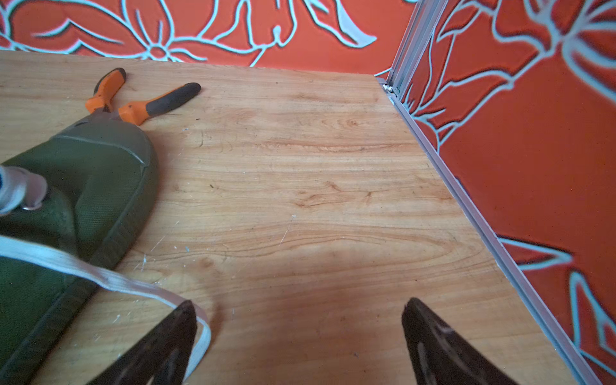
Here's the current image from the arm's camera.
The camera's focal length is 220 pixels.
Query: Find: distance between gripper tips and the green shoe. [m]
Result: 0.188 m.
